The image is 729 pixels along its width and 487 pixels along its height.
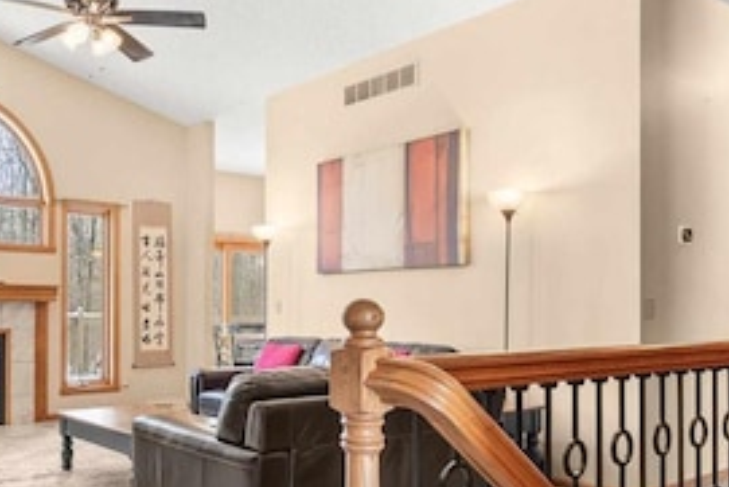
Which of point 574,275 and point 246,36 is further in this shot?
point 246,36

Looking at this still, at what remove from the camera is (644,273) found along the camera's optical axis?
472 centimetres

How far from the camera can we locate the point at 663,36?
4.90m

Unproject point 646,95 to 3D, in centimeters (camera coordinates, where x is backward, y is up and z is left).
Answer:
(-478, 80, -155)

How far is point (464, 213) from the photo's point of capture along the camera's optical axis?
5.69 m

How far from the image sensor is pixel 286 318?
24.1 ft

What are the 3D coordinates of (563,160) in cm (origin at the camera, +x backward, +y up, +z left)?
(-514, 49, -119)

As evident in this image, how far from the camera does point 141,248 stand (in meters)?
8.29

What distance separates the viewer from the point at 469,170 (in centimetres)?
573

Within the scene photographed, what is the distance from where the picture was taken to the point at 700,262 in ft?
17.0

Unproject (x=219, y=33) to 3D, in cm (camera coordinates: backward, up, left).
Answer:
(-658, 164, 117)

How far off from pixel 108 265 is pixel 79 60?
198 centimetres

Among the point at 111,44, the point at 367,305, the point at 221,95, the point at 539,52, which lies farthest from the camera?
the point at 221,95

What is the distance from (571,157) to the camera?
5105 mm

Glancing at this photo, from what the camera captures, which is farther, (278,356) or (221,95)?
(221,95)

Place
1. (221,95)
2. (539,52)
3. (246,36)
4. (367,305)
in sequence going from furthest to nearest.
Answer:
(221,95) → (246,36) → (539,52) → (367,305)

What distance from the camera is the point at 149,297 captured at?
8.33 m

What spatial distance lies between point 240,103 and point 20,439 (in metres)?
3.72

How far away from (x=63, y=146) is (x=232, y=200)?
3.80m

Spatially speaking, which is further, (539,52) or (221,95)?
(221,95)

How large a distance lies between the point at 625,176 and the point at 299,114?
132 inches

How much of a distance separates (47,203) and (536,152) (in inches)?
187

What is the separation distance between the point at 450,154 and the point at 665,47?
1.51m
